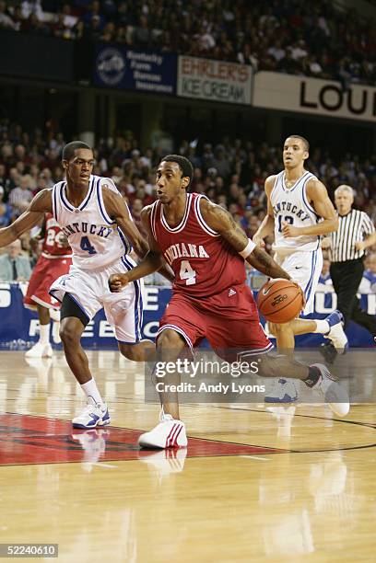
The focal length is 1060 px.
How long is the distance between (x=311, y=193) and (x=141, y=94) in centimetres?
1502

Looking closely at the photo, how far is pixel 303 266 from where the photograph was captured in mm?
9078

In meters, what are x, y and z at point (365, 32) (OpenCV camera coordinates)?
(4.95, -6.95, 29.52)

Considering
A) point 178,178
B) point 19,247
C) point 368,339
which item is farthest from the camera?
point 368,339

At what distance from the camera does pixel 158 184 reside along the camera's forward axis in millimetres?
6238

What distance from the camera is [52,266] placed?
13008mm

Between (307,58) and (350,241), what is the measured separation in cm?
1507

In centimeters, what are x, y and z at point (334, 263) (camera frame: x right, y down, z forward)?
(175, -21, 1263)

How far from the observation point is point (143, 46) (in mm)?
22953

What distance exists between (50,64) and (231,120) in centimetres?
874

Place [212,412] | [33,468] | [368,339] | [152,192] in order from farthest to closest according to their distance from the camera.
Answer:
[152,192]
[368,339]
[212,412]
[33,468]

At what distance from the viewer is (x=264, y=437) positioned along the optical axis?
655 cm

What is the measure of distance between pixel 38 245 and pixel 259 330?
29.0 feet

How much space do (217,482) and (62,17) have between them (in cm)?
1834

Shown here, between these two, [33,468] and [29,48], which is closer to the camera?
[33,468]

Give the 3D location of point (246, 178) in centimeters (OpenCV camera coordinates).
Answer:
(138, -243, 2500)

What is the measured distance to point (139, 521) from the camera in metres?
4.02

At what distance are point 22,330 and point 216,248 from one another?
8736 mm

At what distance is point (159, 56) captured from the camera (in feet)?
75.6

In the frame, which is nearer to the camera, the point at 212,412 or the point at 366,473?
the point at 366,473

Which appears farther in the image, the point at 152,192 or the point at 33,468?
the point at 152,192

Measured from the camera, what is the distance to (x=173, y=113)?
91.3ft

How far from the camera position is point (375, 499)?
4.62 metres
